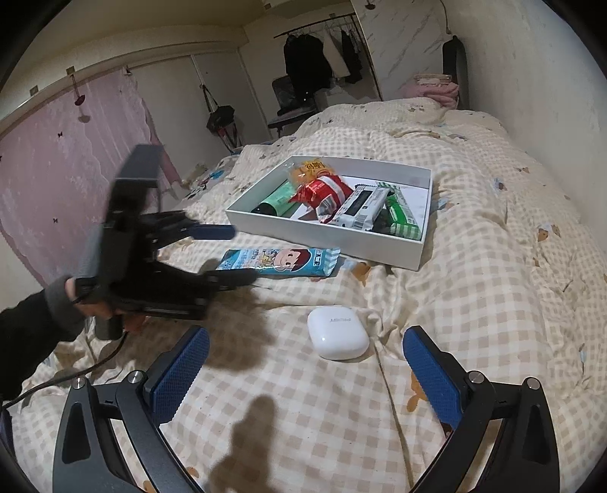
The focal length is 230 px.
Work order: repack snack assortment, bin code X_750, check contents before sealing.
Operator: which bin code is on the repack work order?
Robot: The bin code is X_750.
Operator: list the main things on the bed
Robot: open white box, assorted wrapped packs, blue wrapped bar, small rounded white case
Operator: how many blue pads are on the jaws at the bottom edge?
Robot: two
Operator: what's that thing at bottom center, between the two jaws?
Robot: It's a small, rounded white case that looks like an earbud case.
Operator: Need depth of the red bag @ 323,192 from the camera. Answer in millimetres. Reply in plain English.
Robot: The depth is 288mm.
